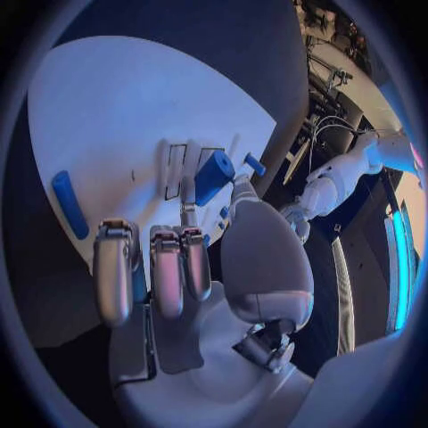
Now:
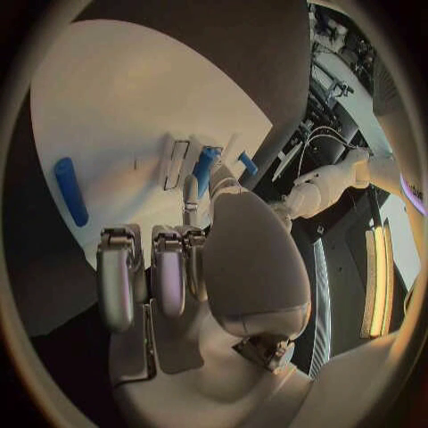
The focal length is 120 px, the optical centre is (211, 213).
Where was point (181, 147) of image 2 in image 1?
[178, 151]
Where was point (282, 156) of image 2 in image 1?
[290, 157]
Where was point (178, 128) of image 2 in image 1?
[174, 133]
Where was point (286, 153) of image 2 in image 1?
[295, 154]
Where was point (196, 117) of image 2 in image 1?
[192, 119]
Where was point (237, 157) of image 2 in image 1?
[243, 159]
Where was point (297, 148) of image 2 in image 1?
[305, 146]
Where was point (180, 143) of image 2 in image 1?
[176, 147]
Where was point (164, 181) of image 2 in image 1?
[164, 190]
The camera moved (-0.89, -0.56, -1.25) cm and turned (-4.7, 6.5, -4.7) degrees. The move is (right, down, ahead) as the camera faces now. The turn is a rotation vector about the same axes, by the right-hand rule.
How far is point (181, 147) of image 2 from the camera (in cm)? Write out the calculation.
Match in image 1: (178, 151)
Lens distortion: too large to triangulate
Depth by eye ~ 11.1 cm
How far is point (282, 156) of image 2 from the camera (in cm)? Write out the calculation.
Match in image 1: (290, 157)
Lens distortion: too large to triangulate
Depth by eye ~ 133.0 cm
